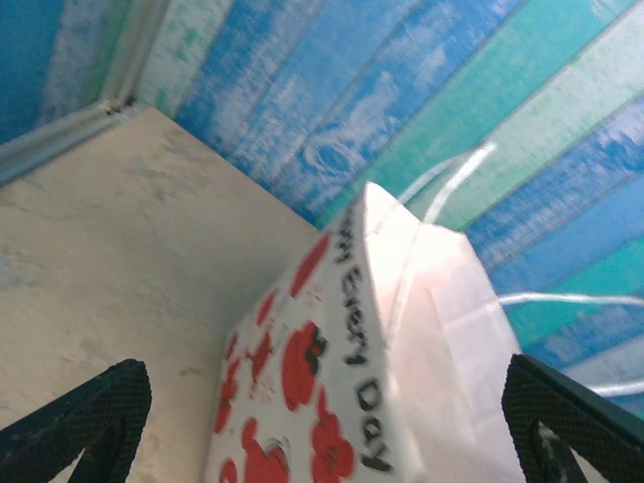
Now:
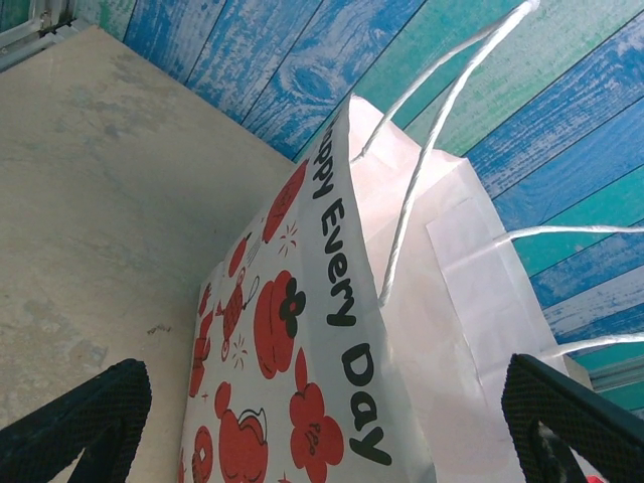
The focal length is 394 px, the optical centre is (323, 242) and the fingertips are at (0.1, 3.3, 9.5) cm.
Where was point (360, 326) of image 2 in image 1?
[370, 365]
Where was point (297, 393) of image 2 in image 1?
[317, 422]
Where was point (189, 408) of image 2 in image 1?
[214, 443]
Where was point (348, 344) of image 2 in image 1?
[360, 379]
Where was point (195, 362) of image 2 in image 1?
[221, 402]
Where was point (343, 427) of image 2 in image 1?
[354, 445]
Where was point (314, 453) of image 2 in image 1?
[329, 470]
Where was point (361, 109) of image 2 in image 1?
[376, 193]
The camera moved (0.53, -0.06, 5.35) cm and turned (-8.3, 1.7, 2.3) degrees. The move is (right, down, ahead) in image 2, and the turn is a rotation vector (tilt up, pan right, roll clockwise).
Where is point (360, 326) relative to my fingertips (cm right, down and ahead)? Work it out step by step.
Same point in image 1: (370, 365)
Lens distortion: small
Corrected for the turn = (370, 365) rotated by (8.3, -1.7, -2.3) degrees = (360, 303)
Disparity in y = 303 - 326 = -23 px
Pixels from centre = 303 - 242 = 61 px
Depth = (focal length · move down - pixels from centre · move ahead) / disparity = (394 · (-0.06) - 61 · 5.35) / (-23) = (-23.64 - 326.35) / (-23) = -349.99 / (-23) = 15.2 cm
Right of the camera = (x - centre x) · depth / focal length = (360 - 323) · 15.2 / 394 = 1.4 cm
Down from the camera = (y - centre y) · depth / focal length = (326 - 242) · 15.2 / 394 = 3.2 cm
Offset = (right, down, depth) - fingertips = (1.4, 3.2, 15.2) - (0.1, 3.3, 9.5) = (1.3, -0.1, 5.7) cm
Between the fingers? no
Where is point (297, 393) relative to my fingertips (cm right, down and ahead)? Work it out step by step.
Same point in image 1: (317, 422)
Lens distortion: small
Corrected for the turn = (317, 422) rotated by (8.3, -1.7, -2.3) degrees = (312, 357)
Disparity in y = 357 - 393 = -36 px
Pixels from centre = 357 - 242 = 115 px
Depth = (focal length · move down - pixels from centre · move ahead) / disparity = (394 · (-0.06) - 115 · 5.35) / (-36) = (-23.64 - 615.25) / (-36) = -638.89 / (-36) = 17.7 cm
Right of the camera = (x - centre x) · depth / focal length = (297 - 323) · 17.7 / 394 = -1.2 cm
Down from the camera = (y - centre y) · depth / focal length = (393 - 242) · 17.7 / 394 = 6.8 cm
Offset = (right, down, depth) - fingertips = (-1.2, 6.8, 17.7) - (0.1, 3.3, 9.5) = (-1.3, 3.5, 8.2) cm
Between the fingers? no
